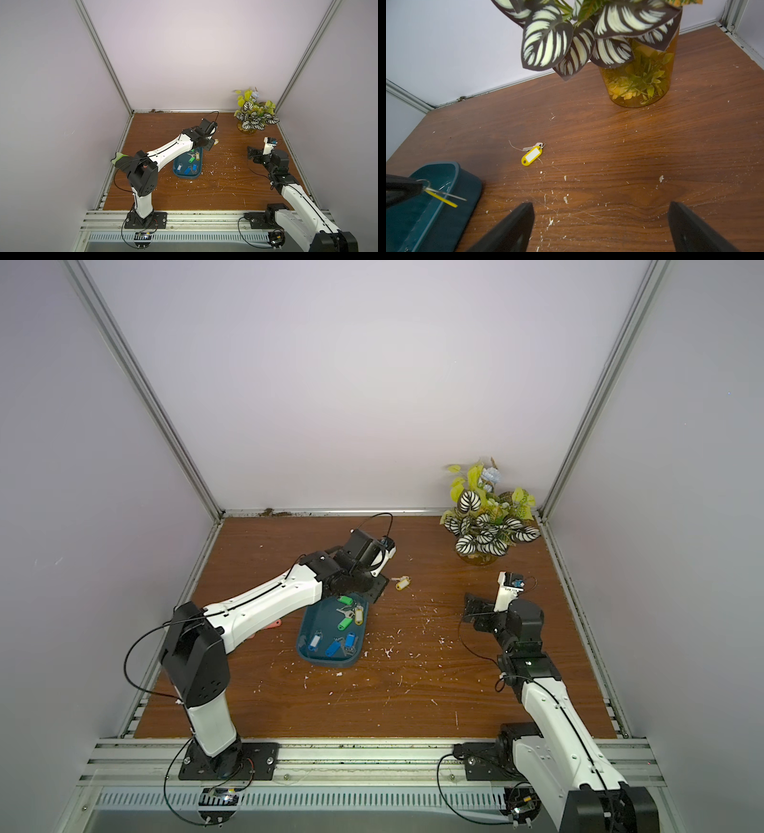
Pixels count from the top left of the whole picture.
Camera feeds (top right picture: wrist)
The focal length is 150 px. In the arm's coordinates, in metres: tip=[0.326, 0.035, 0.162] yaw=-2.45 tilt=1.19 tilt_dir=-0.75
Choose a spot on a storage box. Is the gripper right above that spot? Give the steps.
Storage box: at (466, 189)
Spot straight below the gripper: (633, 240)
Gap right in the picture: about -0.289 m
Gap up in the picture: about 0.073 m
Picture right, in the arm's axes = (cos(yaw), sin(yaw)) = (cos(-2.45), sin(-2.45)) = (-0.770, -0.638)
Picture up, in the arm's axes = (-sin(yaw), cos(yaw)) = (0.638, -0.770)
Move = gap right * picture right + gap up * picture up = -0.289 * (-0.770, -0.638) + 0.073 * (0.638, -0.770) = (0.269, 0.128) m
Goal = tip + move = (0.326, 0.035) + (0.269, 0.128) = (0.595, 0.163) m
Length of the move = sqrt(0.269^2 + 0.128^2) = 0.298 m
Lined up (within 0.02 m)? 0.298 >= 0.02, so no
